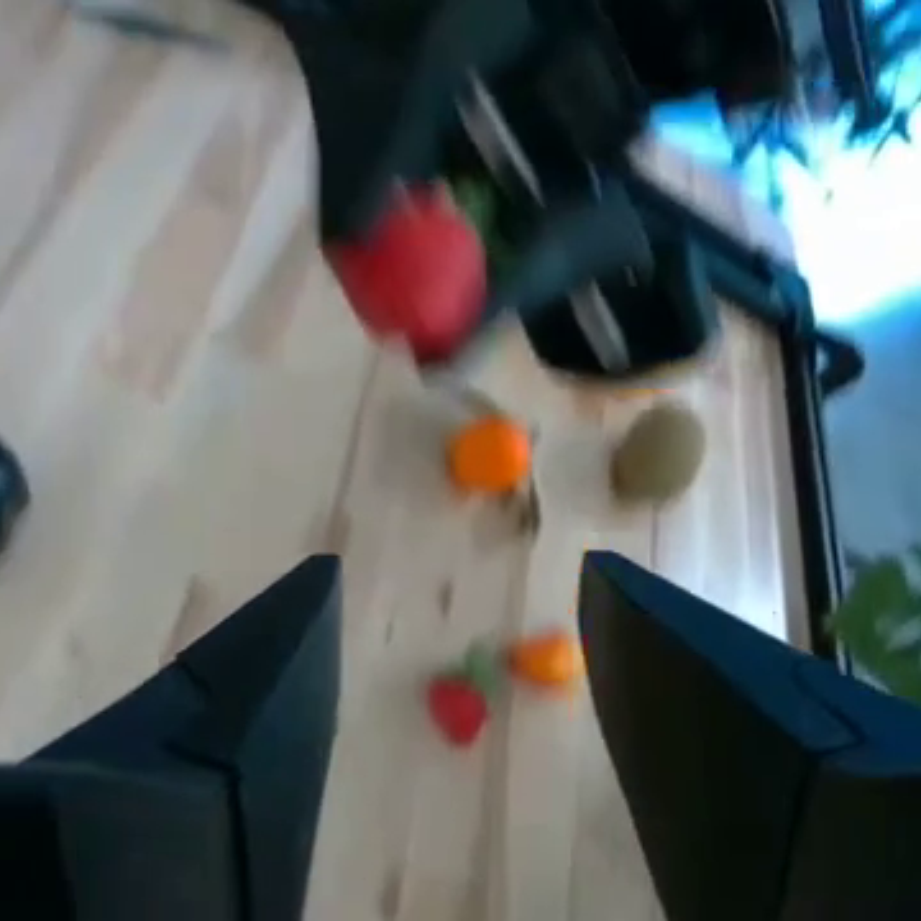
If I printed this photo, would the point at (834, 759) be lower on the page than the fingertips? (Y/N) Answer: Y.
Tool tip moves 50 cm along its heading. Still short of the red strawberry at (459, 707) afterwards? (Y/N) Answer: N.
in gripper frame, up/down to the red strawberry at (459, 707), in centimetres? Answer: down 19.1
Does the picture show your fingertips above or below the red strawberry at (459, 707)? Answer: Above.
